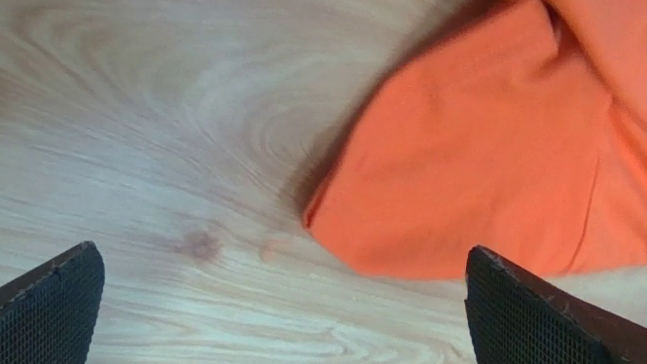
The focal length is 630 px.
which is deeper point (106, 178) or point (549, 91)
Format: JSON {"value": "point (549, 91)"}
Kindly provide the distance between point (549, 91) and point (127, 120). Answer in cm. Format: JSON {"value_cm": 18.8}
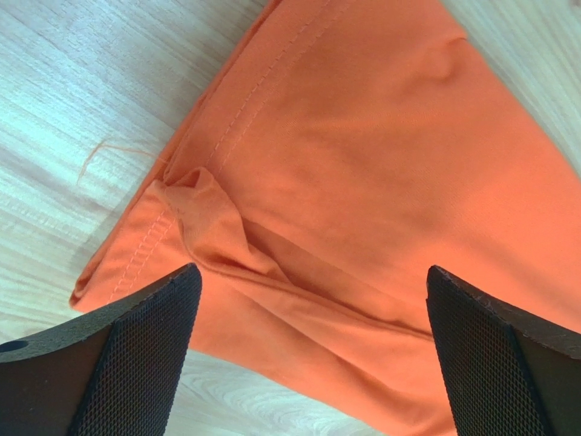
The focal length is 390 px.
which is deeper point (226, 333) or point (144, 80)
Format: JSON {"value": "point (226, 333)"}
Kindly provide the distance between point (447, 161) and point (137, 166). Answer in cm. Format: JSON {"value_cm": 14.5}
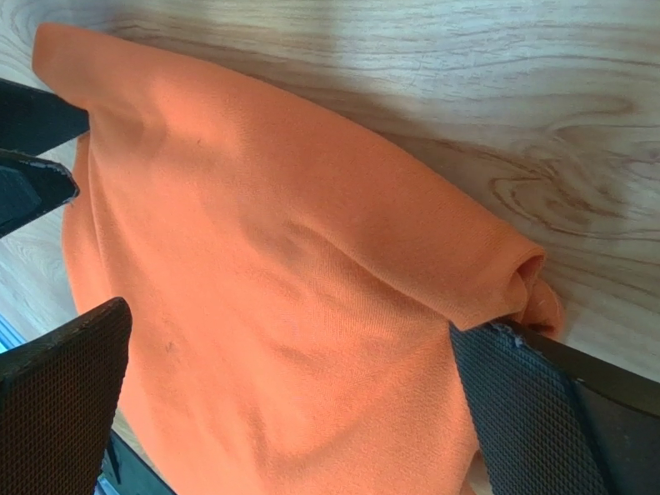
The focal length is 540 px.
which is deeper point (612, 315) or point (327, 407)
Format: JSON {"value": "point (327, 407)"}
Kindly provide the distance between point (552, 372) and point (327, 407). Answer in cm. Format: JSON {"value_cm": 9.4}
